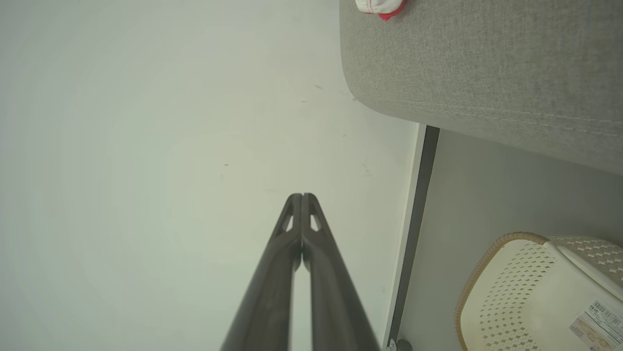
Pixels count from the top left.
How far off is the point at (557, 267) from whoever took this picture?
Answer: ~38.4 cm
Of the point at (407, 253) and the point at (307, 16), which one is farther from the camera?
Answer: the point at (407, 253)
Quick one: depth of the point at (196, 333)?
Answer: ~88.0 cm
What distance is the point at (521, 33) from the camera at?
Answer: ~11.7 cm
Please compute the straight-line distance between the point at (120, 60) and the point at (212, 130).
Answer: ~23.5 cm
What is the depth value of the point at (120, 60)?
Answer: ~50.5 cm
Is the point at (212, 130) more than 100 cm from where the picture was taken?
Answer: nope
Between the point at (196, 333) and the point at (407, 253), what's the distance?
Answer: ~84.2 cm
